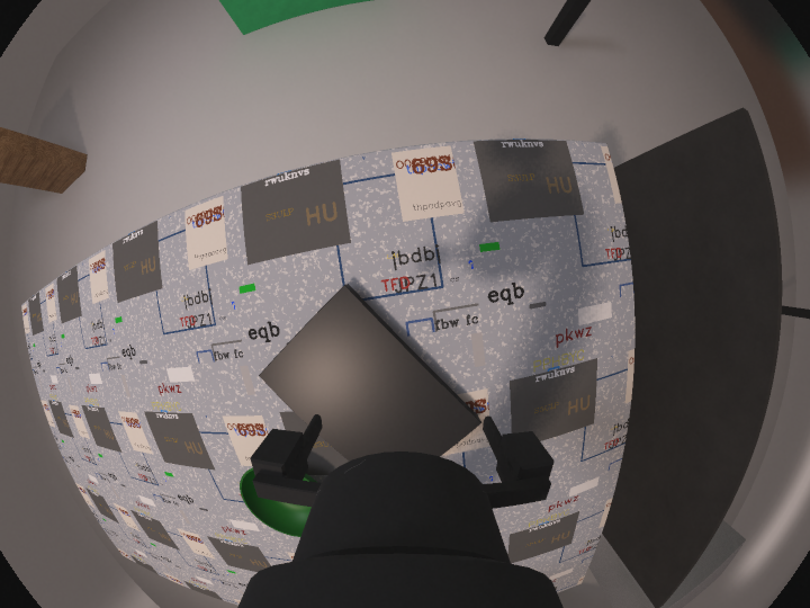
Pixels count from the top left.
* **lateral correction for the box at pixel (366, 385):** Left by 4cm.
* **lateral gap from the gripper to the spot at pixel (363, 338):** Left by 4cm.
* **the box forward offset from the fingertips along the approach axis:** 17cm.
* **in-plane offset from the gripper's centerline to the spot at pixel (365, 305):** Left by 4cm; up by 4cm.
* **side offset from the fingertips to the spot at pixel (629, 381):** Right by 33cm.
